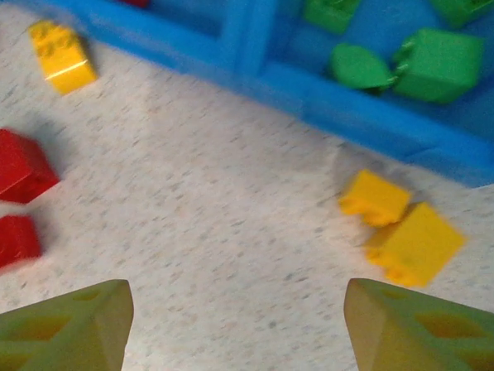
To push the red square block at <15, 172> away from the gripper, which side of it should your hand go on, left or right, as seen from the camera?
Right.
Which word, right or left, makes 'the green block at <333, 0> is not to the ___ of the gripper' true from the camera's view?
Left.
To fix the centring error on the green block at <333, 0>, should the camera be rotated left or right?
Right.
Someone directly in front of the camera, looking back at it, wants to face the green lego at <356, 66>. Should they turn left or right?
Left.
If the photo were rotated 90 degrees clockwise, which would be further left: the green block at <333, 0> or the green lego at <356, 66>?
The green lego.
